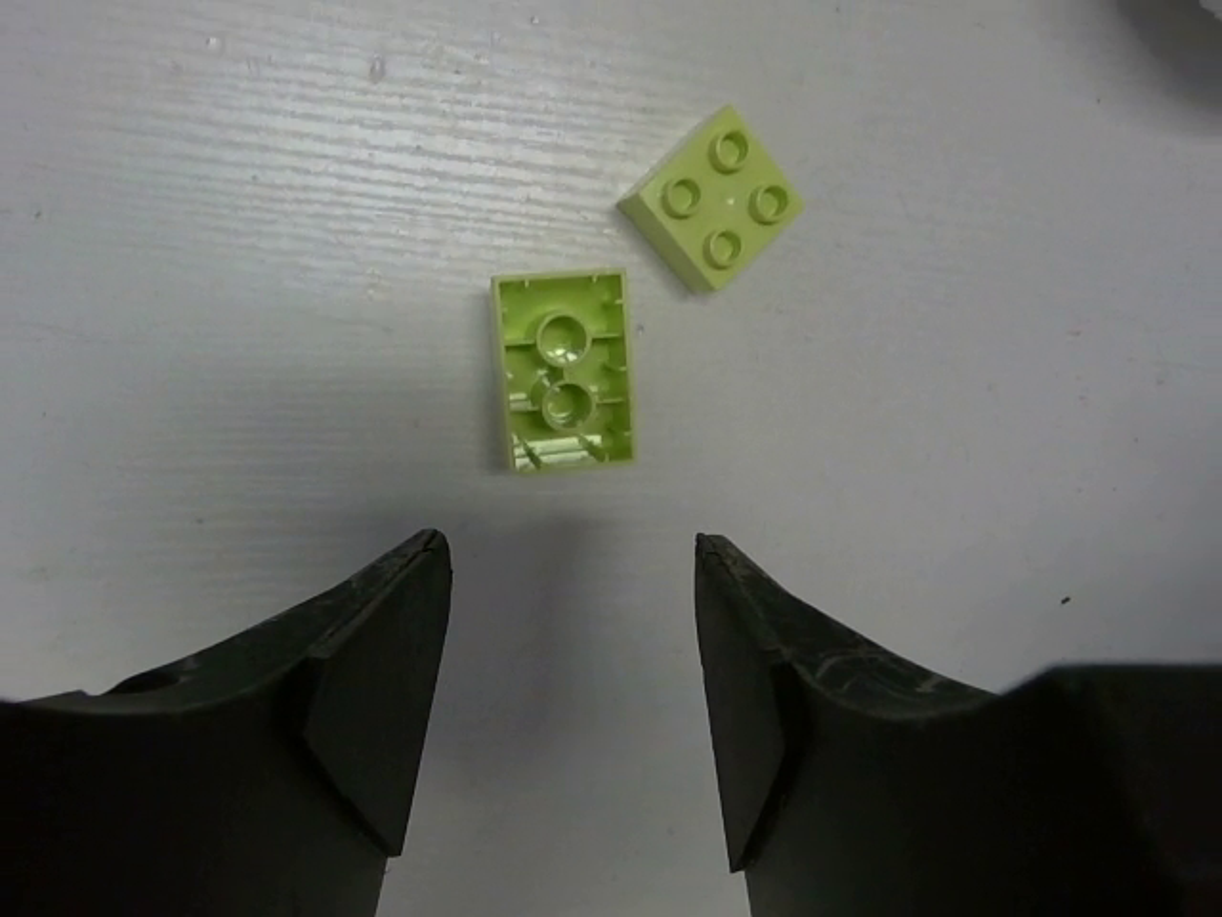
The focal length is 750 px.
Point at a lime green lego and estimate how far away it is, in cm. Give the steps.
Pixel: (711, 209)
Edge pixels: (661, 254), (768, 154)
Span in the image = sqrt((768 - 661)^2 + (254 - 154)^2) = 146 px
Actual span ≈ 3.5 cm
Distance = focal length * actual span / span in the image = 750 * 3.5 / 146 = 18.0 cm
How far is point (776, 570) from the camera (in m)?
0.228
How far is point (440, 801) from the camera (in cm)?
21.9
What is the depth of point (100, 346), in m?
0.176
